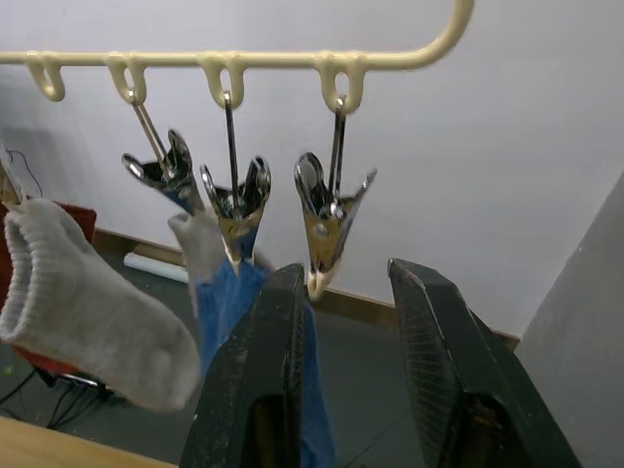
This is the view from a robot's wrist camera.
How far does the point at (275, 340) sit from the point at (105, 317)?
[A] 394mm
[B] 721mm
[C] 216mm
C
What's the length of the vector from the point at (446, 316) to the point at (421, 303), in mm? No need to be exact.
7mm
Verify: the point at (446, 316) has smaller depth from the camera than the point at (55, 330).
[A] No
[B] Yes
B
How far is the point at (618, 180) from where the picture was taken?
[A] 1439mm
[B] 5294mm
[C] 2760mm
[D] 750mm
D
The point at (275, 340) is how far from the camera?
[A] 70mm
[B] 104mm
A
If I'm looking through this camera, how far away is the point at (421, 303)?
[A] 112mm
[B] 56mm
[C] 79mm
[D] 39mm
C
